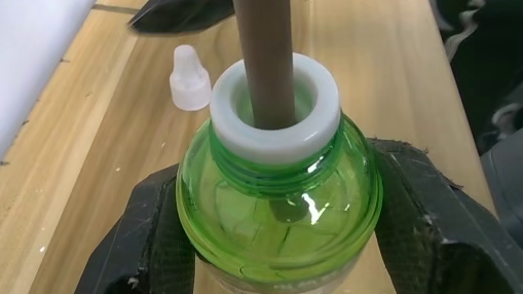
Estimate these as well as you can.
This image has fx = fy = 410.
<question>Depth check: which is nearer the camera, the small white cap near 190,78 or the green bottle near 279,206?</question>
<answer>green bottle</answer>
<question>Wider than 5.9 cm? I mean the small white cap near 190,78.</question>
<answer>no</answer>
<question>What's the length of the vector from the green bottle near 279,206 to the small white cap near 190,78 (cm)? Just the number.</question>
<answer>22.0</answer>
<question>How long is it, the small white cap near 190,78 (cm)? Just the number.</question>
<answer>4.7</answer>
